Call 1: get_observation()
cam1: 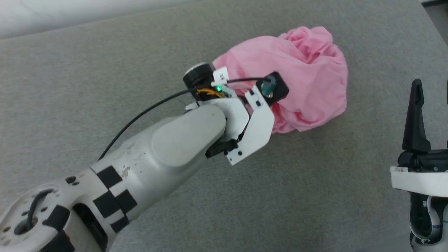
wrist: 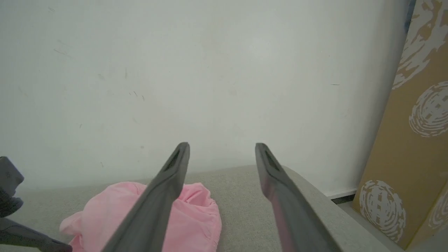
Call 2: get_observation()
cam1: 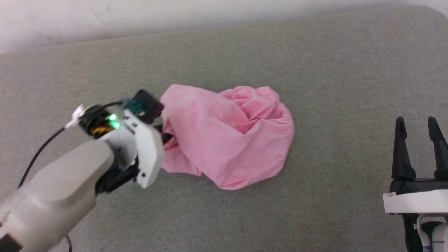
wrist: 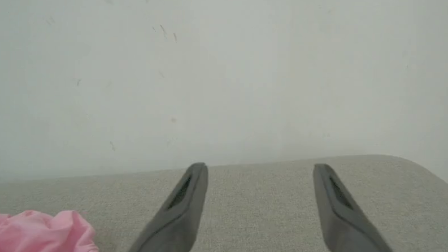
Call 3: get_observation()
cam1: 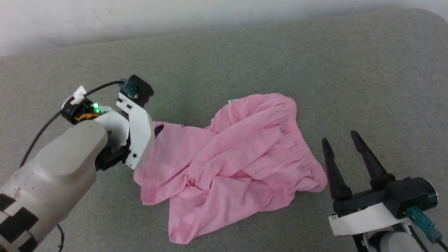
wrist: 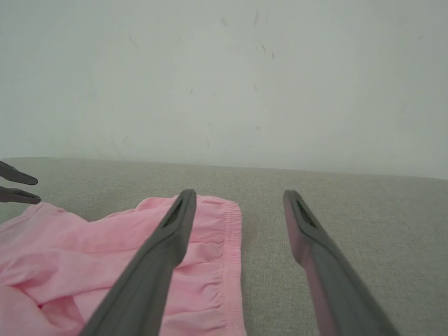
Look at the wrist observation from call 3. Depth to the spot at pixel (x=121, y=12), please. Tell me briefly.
45.9 cm or so.
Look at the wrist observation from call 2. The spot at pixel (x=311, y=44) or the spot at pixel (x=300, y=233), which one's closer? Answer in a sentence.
That would be the spot at pixel (x=300, y=233).
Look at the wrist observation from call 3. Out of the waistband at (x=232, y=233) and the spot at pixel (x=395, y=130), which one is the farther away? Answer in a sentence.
I'd go with the spot at pixel (x=395, y=130).
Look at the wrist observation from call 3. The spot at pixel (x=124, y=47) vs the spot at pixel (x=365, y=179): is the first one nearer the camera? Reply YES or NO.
NO
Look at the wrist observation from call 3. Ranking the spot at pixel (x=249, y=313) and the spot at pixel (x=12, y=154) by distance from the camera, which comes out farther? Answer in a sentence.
It's the spot at pixel (x=12, y=154).
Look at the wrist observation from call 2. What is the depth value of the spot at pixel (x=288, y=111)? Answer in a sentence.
The camera is 53.2 cm from the spot at pixel (x=288, y=111).
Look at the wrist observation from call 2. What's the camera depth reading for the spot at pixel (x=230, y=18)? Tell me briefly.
46.6 cm.
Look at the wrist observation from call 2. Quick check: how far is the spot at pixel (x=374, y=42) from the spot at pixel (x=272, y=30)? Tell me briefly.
Around 19.1 cm.
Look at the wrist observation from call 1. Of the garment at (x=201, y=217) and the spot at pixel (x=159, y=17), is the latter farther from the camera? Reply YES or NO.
YES
